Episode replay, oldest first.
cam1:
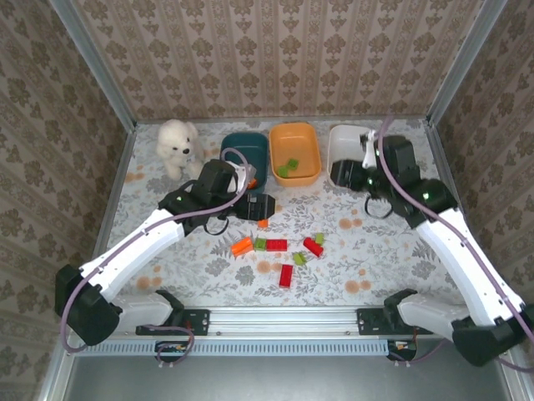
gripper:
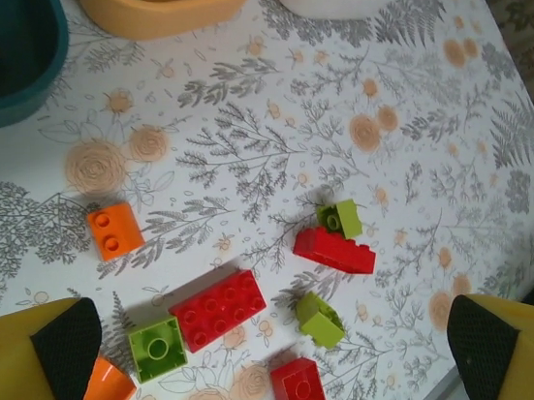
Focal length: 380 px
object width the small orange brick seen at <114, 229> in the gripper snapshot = 0.031 meters.
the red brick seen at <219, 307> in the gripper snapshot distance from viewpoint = 0.268 meters.
